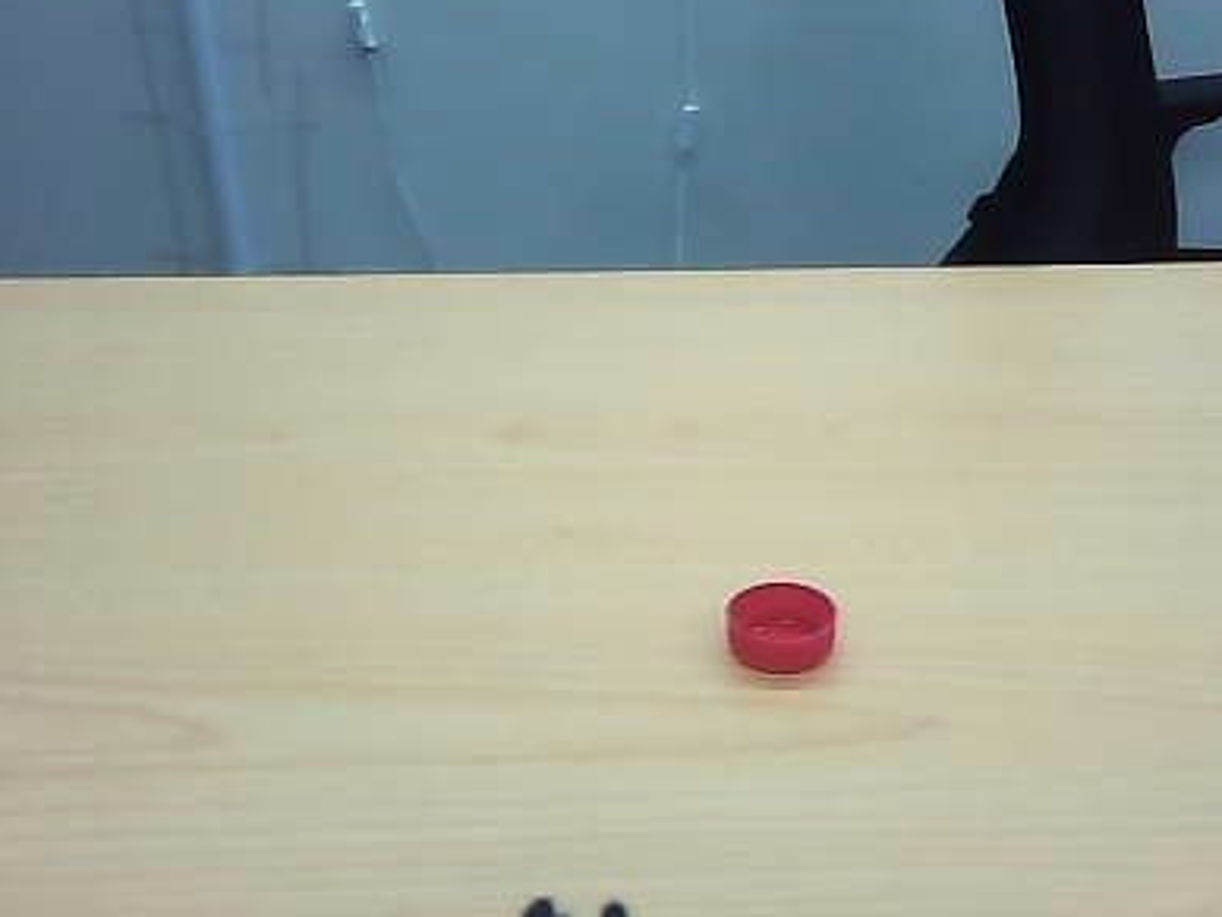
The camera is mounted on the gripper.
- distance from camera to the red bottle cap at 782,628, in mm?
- ~423 mm.
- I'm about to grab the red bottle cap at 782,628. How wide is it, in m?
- ~0.033 m.
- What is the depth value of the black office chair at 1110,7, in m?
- ~1.225 m.
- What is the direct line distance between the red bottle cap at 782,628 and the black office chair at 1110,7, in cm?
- ~95.3 cm.
